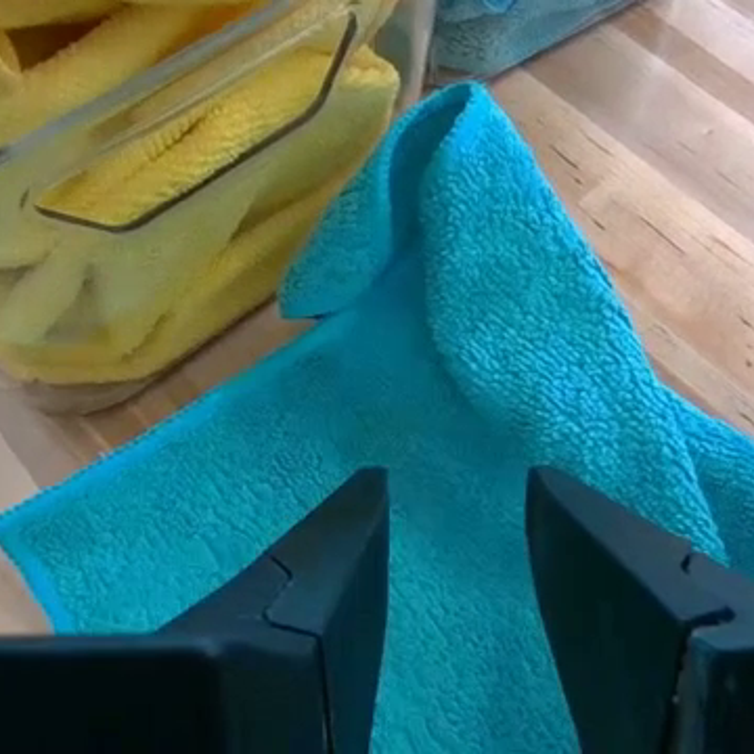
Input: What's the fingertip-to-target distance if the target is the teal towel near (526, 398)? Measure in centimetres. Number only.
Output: 7.7
